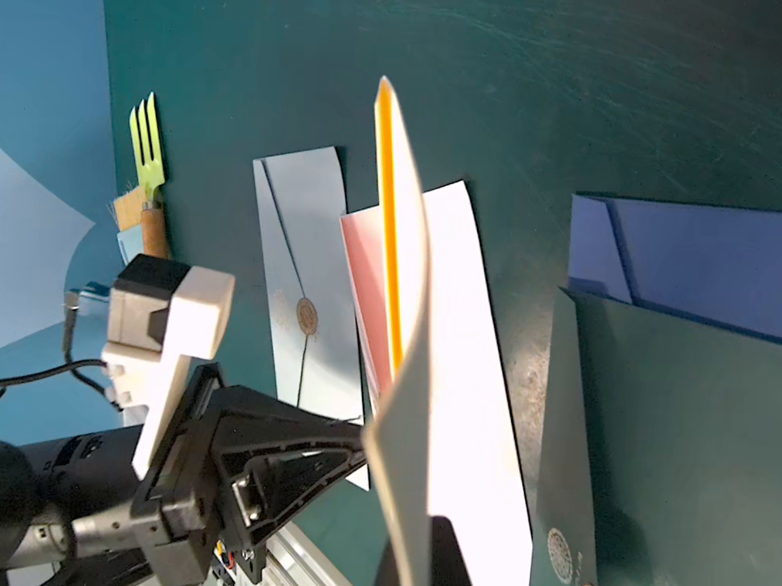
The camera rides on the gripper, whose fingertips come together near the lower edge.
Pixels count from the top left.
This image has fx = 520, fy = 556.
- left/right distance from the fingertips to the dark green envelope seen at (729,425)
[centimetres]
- Right by 11.8 cm.
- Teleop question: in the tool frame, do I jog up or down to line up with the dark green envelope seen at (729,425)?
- Down.
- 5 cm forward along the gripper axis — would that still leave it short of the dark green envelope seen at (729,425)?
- Yes.
